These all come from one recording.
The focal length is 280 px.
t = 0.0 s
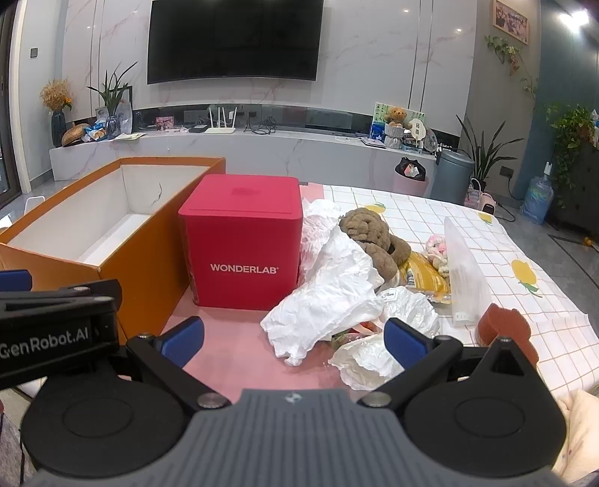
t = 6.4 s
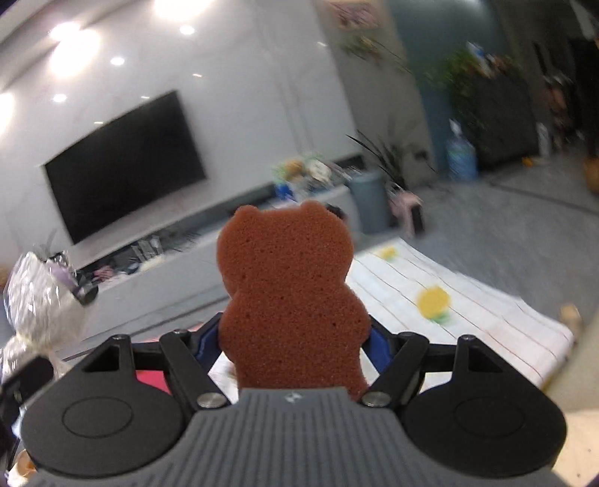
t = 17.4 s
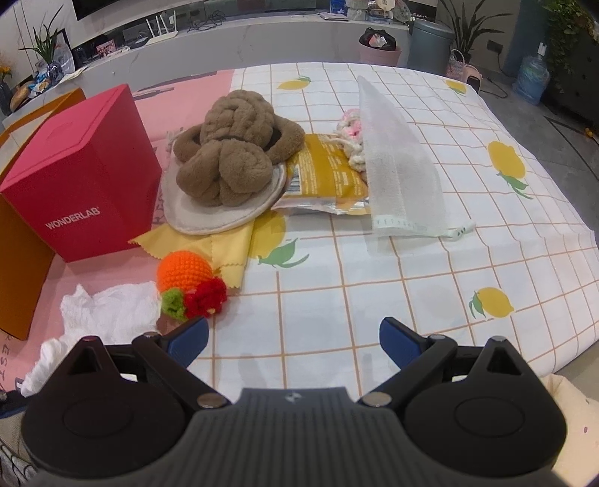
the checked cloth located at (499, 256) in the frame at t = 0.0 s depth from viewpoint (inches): 18
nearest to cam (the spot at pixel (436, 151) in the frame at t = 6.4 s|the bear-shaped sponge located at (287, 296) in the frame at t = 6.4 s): bear-shaped sponge located at (287, 296) in the frame at t = 6.4 s
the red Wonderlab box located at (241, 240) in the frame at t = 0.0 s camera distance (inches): 10
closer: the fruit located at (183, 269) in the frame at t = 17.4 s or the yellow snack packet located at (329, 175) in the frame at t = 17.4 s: fruit
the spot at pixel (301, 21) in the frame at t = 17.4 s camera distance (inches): 45
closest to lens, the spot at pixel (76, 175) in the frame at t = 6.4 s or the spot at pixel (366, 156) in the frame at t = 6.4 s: spot at pixel (76, 175) in the frame at t = 6.4 s
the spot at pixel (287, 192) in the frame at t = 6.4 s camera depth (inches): 80
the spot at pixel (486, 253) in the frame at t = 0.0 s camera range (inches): 18
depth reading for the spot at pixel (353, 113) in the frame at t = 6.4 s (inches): 79
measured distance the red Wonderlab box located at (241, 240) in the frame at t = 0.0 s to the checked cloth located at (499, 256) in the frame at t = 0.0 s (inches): 20
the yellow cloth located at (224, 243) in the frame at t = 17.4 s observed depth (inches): 9
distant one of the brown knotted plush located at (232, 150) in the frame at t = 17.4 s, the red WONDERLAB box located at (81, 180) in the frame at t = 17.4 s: brown knotted plush
